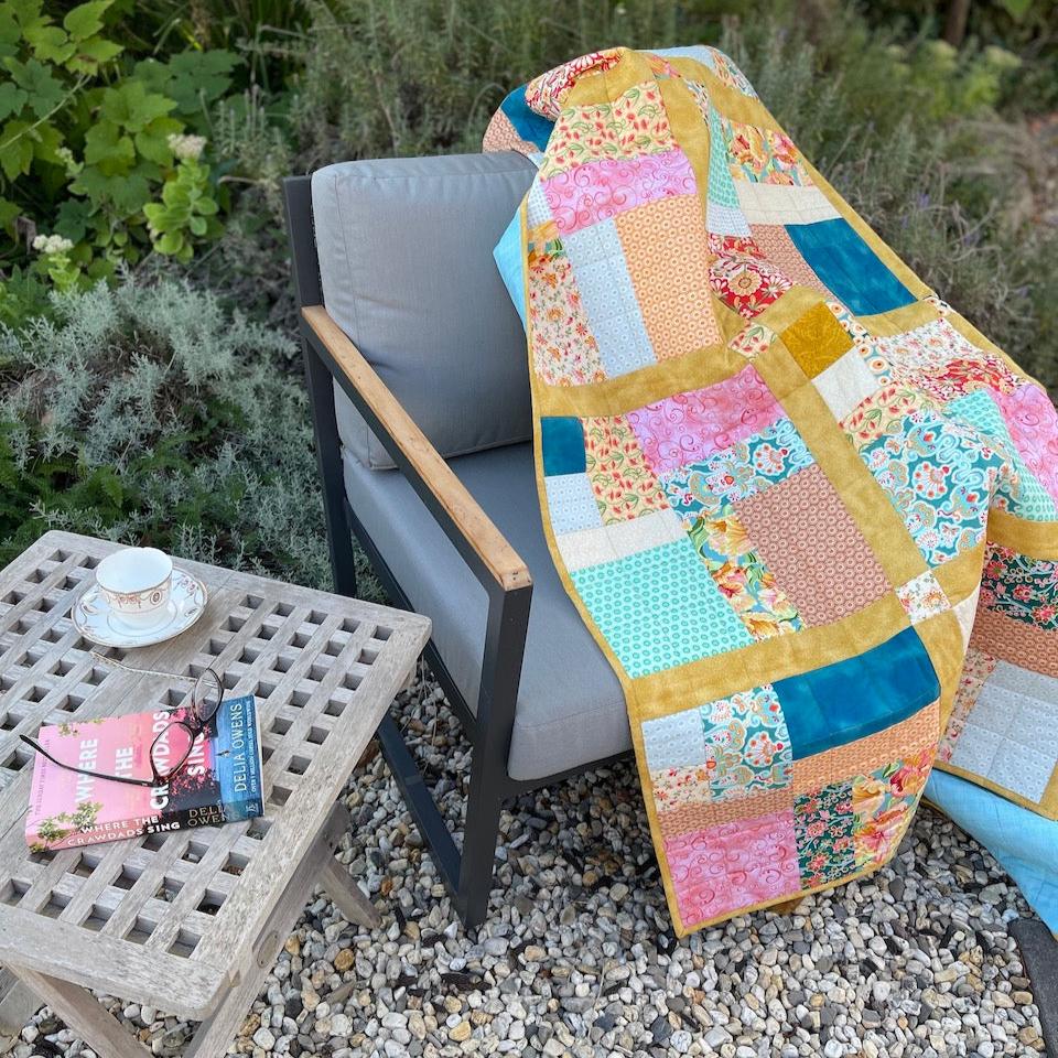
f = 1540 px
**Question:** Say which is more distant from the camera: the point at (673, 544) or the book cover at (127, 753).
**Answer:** The point at (673, 544), I'd say.

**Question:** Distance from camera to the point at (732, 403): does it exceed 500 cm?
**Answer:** No

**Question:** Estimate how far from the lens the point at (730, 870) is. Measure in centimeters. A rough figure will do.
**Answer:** Close to 180 cm.

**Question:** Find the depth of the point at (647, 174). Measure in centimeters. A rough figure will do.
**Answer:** I'd say 188 cm.

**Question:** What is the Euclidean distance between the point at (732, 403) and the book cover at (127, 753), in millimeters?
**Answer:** About 844 mm.

